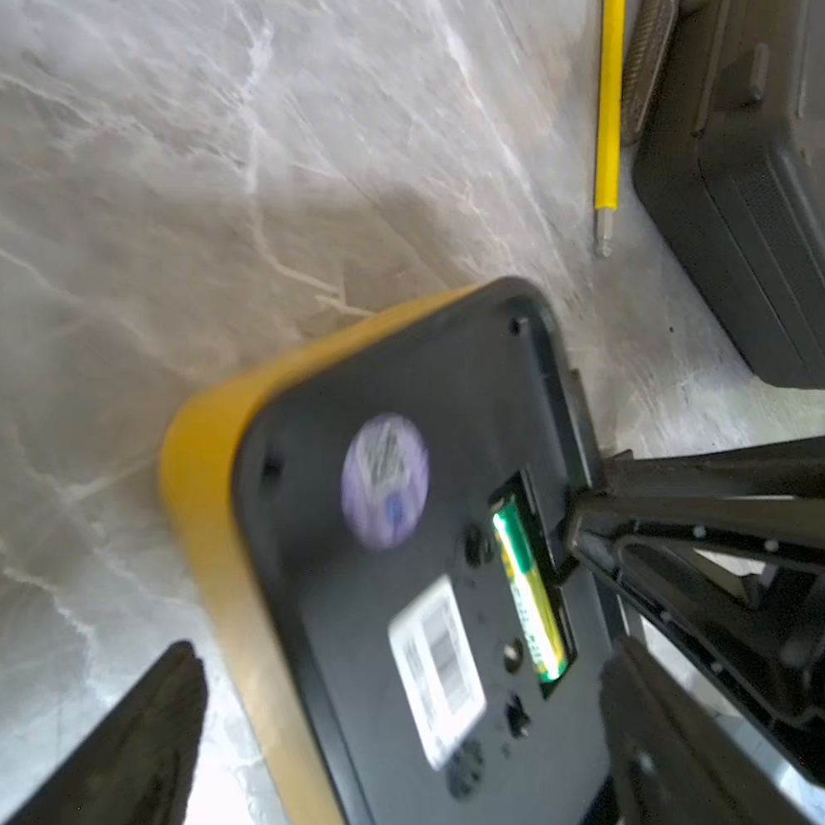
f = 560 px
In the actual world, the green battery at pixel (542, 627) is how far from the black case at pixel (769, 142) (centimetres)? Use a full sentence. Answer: Between the green battery at pixel (542, 627) and the black case at pixel (769, 142), the distance is 19.5 centimetres.
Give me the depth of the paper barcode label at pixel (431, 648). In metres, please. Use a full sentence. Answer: The distance from the camera to the paper barcode label at pixel (431, 648) is 0.122 metres.
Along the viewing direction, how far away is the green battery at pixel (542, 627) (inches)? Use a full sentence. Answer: The camera is separated from the green battery at pixel (542, 627) by 5.8 inches.
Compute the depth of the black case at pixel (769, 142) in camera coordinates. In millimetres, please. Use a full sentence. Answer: The camera is separated from the black case at pixel (769, 142) by 220 millimetres.
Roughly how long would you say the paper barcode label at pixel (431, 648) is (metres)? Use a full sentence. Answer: In real life, the paper barcode label at pixel (431, 648) is about 0.034 metres long.
